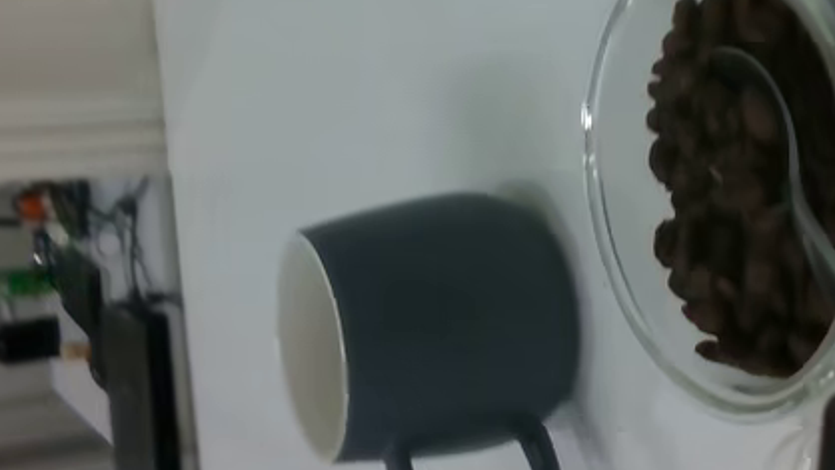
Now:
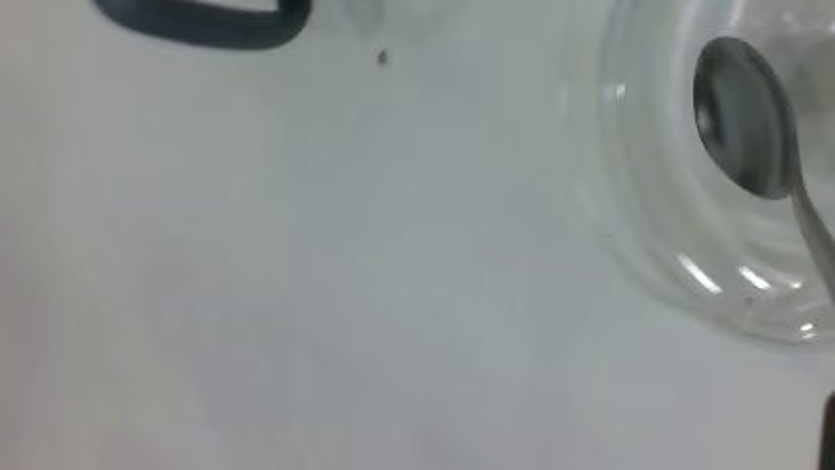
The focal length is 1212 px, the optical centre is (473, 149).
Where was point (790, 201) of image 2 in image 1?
out of view
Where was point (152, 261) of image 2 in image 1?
out of view
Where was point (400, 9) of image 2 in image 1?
out of view
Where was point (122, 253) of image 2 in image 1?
out of view
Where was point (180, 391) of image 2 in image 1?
out of view
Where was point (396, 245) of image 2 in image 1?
out of view
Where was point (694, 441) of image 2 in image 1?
out of view
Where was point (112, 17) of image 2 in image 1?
out of view
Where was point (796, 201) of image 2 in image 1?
out of view
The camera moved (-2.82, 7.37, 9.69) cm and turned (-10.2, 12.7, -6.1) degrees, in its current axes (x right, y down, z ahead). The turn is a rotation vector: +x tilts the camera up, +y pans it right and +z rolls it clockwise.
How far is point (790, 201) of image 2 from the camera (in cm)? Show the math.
Match in image 1: out of view, so can't triangulate
Depth by eye ≈ 22.1 cm
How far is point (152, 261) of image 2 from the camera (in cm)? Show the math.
Match in image 1: out of view, so can't triangulate
Depth by eye ≈ 45.5 cm
